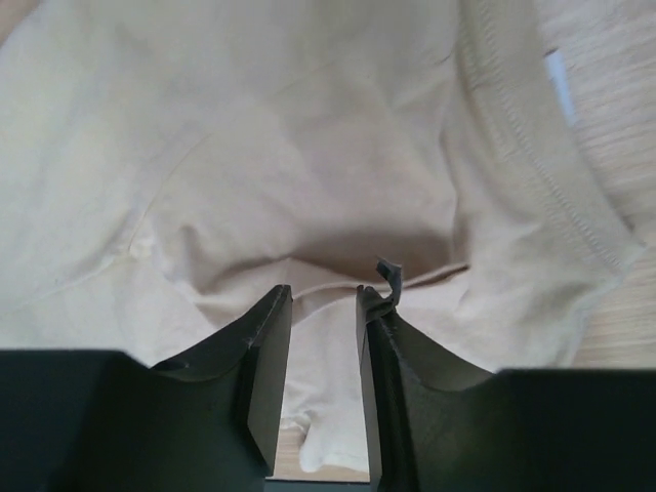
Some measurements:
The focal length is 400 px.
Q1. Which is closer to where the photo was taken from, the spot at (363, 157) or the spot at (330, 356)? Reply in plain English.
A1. It looks like the spot at (363, 157) is nearer.

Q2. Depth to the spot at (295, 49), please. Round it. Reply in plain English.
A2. The spot at (295, 49) sits about 16 cm away.

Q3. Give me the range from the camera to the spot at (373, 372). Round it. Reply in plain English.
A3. Roughly 9 cm from the viewpoint.

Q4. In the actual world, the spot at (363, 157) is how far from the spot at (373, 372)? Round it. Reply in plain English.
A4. 11 cm or so.

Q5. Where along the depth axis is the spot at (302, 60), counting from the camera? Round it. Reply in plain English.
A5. I'd say 16 cm.

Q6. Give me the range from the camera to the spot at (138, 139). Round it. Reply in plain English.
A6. It's 20 cm away.

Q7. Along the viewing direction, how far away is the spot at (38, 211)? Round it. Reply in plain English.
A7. The camera is 25 cm from the spot at (38, 211).

